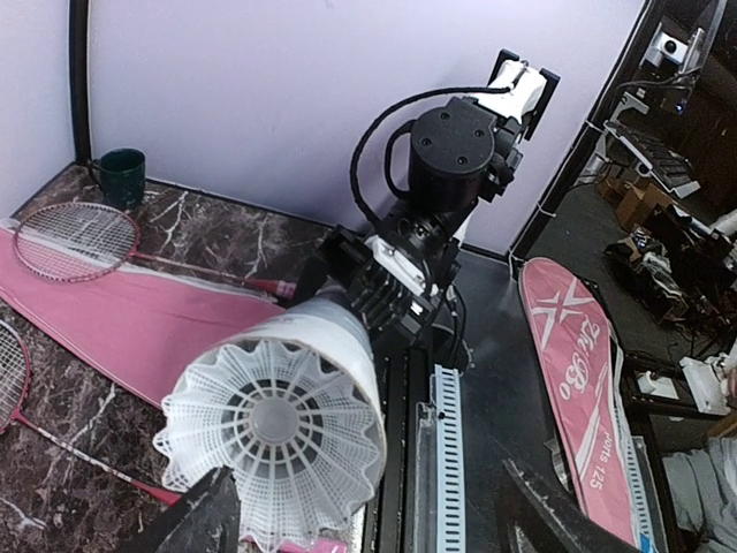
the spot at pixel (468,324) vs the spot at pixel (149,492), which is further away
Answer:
the spot at pixel (468,324)
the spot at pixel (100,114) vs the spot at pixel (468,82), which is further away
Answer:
the spot at pixel (100,114)
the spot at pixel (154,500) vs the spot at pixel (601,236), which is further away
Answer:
the spot at pixel (601,236)
